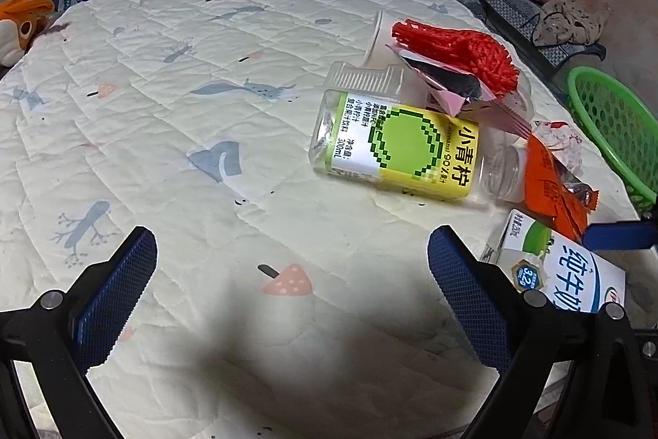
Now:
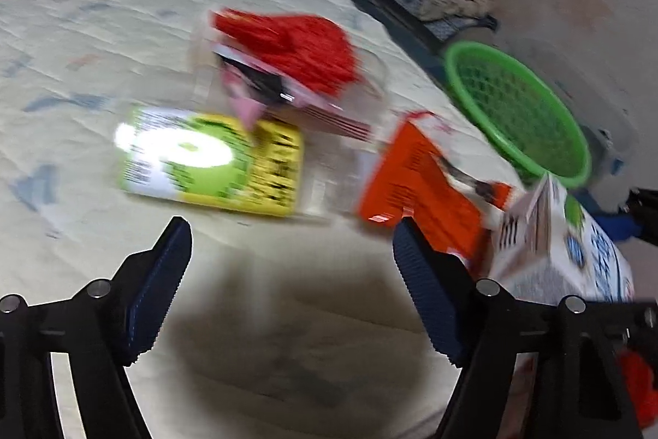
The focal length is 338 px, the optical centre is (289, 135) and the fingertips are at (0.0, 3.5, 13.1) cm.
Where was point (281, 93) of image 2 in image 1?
[470, 92]
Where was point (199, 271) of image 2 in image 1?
[383, 240]
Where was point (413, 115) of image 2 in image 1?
[553, 124]
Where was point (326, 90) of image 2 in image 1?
[496, 95]
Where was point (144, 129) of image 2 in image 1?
[353, 113]
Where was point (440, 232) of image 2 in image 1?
[571, 224]
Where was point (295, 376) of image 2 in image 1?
[456, 336]
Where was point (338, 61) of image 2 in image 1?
[504, 71]
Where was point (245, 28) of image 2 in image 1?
[425, 37]
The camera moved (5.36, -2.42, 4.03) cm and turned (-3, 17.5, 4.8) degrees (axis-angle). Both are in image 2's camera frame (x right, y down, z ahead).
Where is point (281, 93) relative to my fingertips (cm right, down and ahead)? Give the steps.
In image 1: (470, 92)
Lens distortion: too large to triangulate
Depth ≈ 16.4 cm
Right of the camera = (x - centre x) × depth / focal length = (281 - 289) × 16.4 / 338 = -0.4 cm
Down from the camera = (y - centre y) × depth / focal length = (93 - 135) × 16.4 / 338 = -2.0 cm
From the fingertips = (right, down, depth) - fingertips = (-0.4, -2.0, 16.4) - (0.0, 3.5, 13.1) = (-0.4, -5.5, 3.3) cm
Between the fingers? no
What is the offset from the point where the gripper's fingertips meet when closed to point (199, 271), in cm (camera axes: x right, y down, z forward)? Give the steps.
In image 1: (383, 240)
Lens distortion: too large to triangulate
Depth ≈ 18.3 cm
Right of the camera ≈ -5.3 cm
Down from the camera ≈ 8.0 cm
From the fingertips = (right, down, depth) - fingertips = (-5.3, 8.0, 18.3) - (0.0, 3.5, 13.1) = (-5.3, 4.5, 5.2) cm
Between the fingers? no
